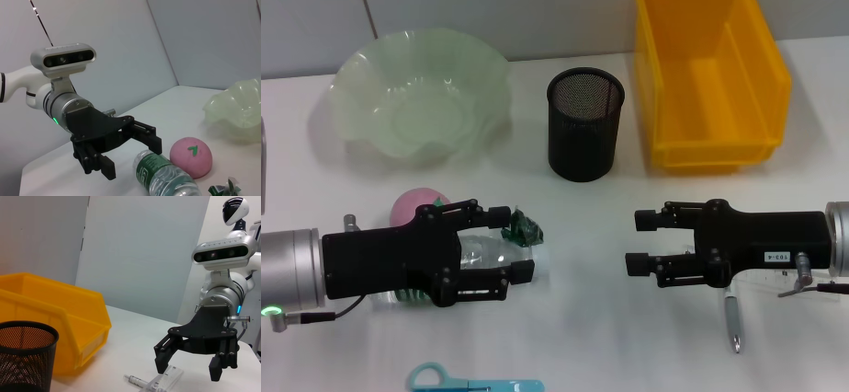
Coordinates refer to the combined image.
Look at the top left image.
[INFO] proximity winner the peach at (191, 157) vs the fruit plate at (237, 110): peach
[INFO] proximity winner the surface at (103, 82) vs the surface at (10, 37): surface at (10, 37)
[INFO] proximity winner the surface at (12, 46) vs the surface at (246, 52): surface at (246, 52)
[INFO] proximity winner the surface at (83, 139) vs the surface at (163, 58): surface at (83, 139)
